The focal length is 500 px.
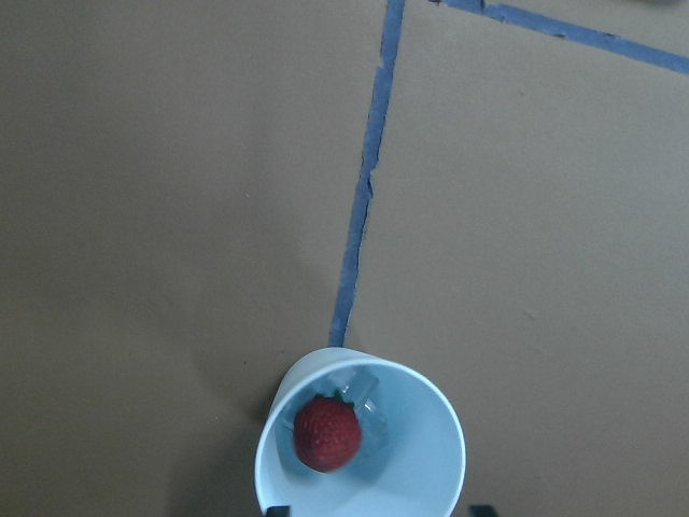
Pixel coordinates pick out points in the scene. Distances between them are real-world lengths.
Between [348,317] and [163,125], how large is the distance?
133 mm

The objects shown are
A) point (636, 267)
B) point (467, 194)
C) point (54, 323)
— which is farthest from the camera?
point (636, 267)

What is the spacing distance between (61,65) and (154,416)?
17.3cm

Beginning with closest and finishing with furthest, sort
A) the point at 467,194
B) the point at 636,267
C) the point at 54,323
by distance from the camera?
the point at 54,323 < the point at 467,194 < the point at 636,267

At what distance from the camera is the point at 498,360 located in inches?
11.01

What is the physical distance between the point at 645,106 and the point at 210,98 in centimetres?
24.9

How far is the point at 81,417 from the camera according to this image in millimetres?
239

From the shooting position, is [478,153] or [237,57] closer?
[237,57]

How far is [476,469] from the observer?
0.278 metres

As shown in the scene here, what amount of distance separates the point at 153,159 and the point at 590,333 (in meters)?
0.257

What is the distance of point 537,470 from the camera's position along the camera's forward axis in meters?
0.285

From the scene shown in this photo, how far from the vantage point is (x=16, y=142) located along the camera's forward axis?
0.232 meters

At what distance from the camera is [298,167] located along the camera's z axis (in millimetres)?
257

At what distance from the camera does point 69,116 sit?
23.6cm

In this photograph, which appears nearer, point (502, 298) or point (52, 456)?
point (52, 456)

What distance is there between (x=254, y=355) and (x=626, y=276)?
21.9 cm

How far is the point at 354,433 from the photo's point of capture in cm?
23.3

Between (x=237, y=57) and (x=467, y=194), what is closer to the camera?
(x=237, y=57)

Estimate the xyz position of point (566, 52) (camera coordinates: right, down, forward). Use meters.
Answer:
(0.126, -0.119, 0.285)

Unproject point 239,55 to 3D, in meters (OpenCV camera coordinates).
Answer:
(-0.053, -0.103, 0.251)

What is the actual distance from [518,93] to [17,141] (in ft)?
0.841

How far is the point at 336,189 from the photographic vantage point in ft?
0.856

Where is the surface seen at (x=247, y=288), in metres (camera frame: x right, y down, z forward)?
(-0.050, 0.013, 0.253)
